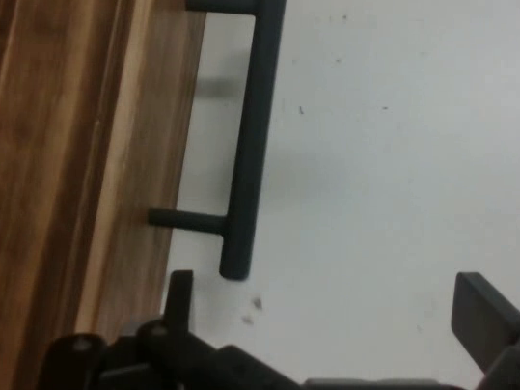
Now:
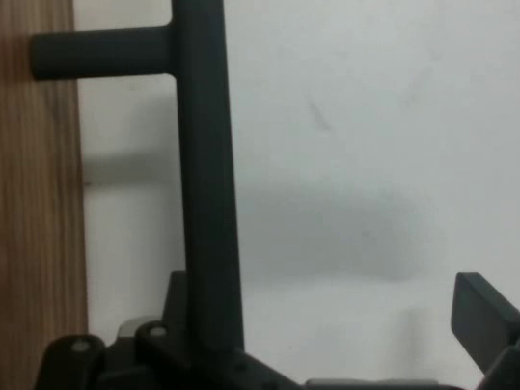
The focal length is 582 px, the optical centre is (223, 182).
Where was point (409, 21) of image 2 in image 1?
out of view
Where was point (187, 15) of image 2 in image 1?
moved
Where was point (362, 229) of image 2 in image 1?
out of view
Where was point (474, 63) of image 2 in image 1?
out of view
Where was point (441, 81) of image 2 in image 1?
out of view
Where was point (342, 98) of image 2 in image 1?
out of view
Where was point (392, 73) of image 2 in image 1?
out of view
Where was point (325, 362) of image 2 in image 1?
out of view
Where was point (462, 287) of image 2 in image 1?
on the gripper
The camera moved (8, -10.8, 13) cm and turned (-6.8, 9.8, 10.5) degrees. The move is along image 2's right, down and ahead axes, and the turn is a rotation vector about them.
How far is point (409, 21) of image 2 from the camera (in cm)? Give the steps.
In image 1: out of view, so can't triangulate
Estimated depth ≈ 24.3 cm
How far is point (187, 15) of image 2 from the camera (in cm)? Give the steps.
In image 1: it moved, so can't triangulate
Estimated depth ≈ 12.9 cm
